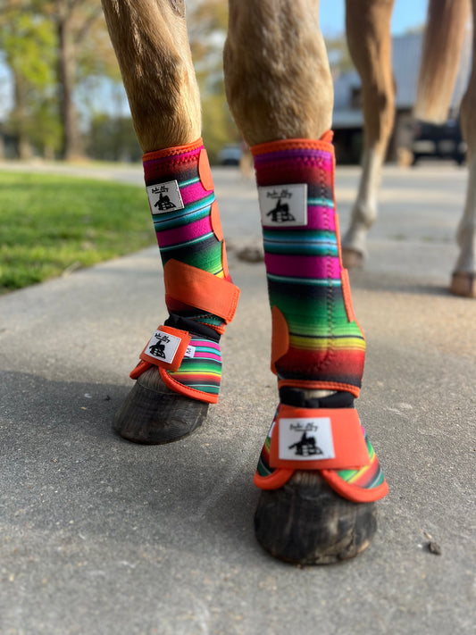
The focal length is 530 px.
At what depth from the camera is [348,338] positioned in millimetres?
869

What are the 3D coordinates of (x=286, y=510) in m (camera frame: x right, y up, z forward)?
(0.07, -0.29, 0.81)

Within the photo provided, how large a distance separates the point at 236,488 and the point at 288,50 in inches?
28.8

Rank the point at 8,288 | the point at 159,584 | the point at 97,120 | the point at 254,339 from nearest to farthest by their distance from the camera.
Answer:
the point at 159,584 → the point at 254,339 → the point at 8,288 → the point at 97,120

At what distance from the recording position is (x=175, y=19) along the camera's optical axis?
109 cm

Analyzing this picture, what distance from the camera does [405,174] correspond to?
11.9m

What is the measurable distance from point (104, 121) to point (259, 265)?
4341cm

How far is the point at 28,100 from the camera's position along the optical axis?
29.6 metres

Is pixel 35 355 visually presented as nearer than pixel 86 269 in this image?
Yes

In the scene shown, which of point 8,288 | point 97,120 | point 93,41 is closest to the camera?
point 8,288

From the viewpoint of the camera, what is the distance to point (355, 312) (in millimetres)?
2047

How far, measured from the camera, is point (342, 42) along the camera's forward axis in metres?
40.6

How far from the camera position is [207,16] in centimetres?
2378

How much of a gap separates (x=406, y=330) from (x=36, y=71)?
23.0 m

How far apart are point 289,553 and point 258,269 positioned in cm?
208

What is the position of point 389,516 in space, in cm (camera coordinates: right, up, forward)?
(26, -34, 90)

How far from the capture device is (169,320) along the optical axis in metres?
1.18

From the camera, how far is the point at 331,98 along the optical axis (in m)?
0.82

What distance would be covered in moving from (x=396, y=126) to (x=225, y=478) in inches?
1009

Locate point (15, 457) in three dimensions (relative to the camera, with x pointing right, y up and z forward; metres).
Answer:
(-0.44, -0.28, 1.05)

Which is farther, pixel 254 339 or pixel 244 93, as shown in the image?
pixel 254 339

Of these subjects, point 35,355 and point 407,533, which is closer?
point 407,533

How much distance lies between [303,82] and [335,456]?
567mm
